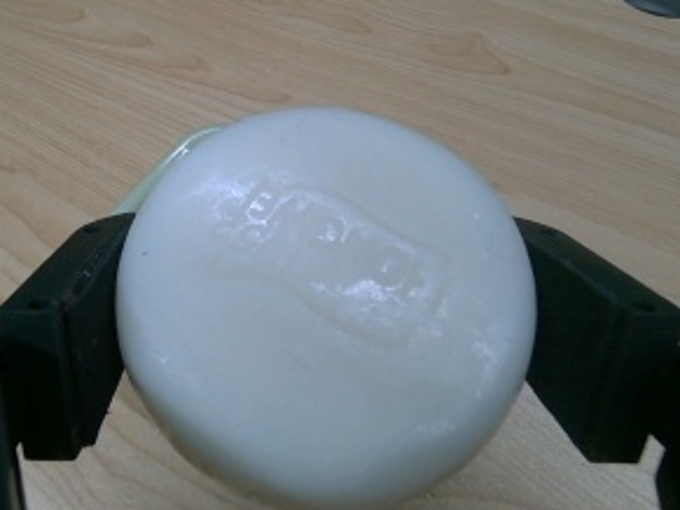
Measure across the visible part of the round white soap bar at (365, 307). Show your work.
True size ≈ 6.2 cm
Endpoints: (118, 307), (533, 307)
Size in pixels = 533 - 118 = 415 px
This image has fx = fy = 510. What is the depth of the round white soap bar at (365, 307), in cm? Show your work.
Distance = focal length · true size / size in pixels = 510 · 6.2 / 415 = 7.6 cm
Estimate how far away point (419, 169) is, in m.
0.08
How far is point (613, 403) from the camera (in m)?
0.07
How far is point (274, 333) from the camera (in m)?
0.07
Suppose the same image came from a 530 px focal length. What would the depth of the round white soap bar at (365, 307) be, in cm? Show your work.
Distance = focal length · true size / size in pixels = 530 · 6.2 / 415 = 7.9 cm
